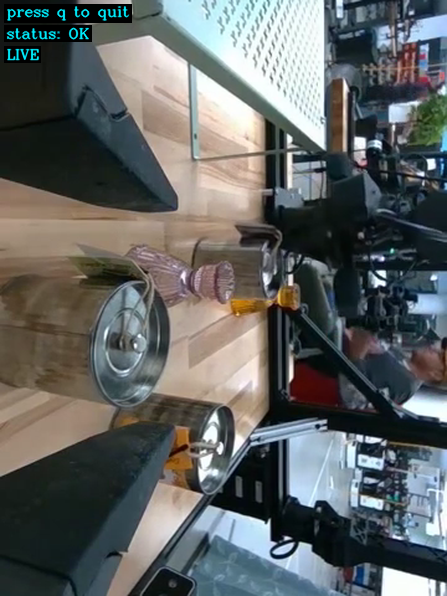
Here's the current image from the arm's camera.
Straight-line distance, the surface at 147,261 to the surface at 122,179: 31.2cm.
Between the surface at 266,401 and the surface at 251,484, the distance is 19.6cm.
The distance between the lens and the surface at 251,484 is 86.1cm.
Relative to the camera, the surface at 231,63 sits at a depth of 22.2cm.
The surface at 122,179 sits 8.0cm from the camera.
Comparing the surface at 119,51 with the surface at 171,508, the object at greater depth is the surface at 171,508.
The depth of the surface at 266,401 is 81.2cm.
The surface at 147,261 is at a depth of 38.7cm.
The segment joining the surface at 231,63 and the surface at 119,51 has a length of 20.0cm.
